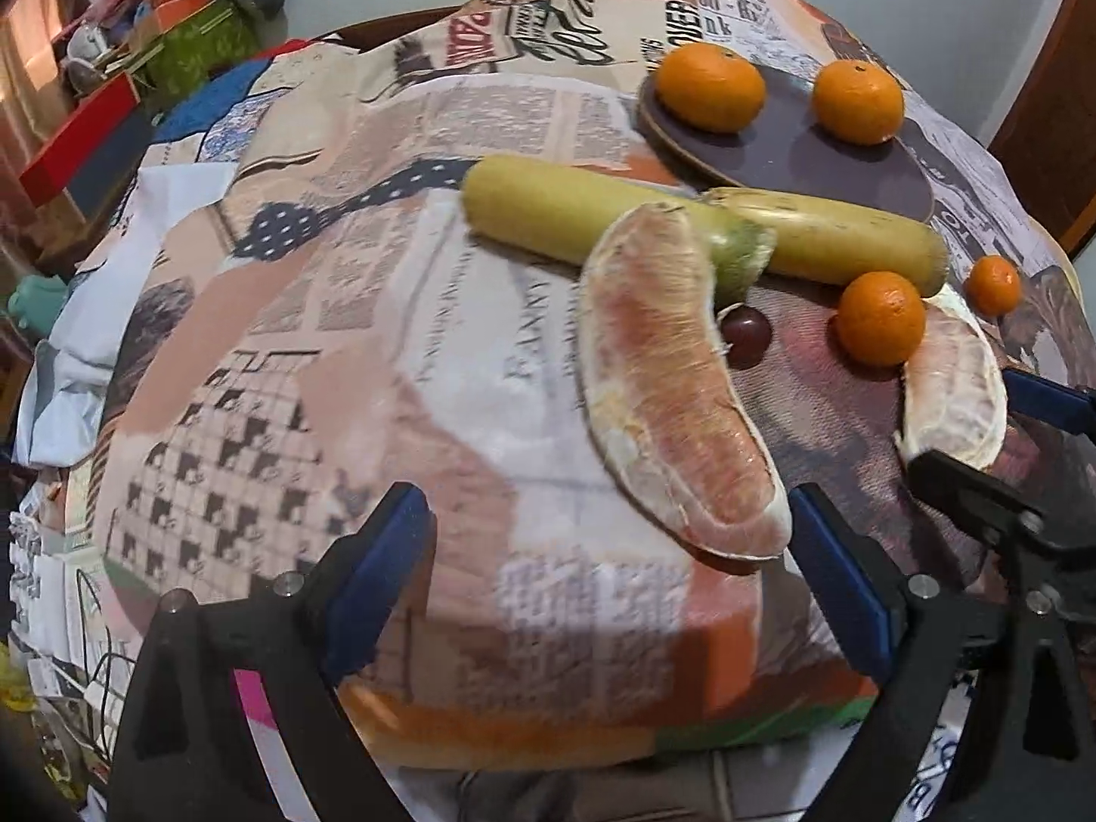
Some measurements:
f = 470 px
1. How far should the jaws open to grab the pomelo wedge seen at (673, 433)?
4.1 cm.
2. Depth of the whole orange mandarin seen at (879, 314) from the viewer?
14.4 cm.
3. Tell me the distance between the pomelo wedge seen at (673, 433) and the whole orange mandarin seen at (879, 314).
9.0 cm.
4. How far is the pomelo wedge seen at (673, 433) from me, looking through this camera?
12.0 cm.
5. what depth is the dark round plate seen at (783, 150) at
25.0 cm.
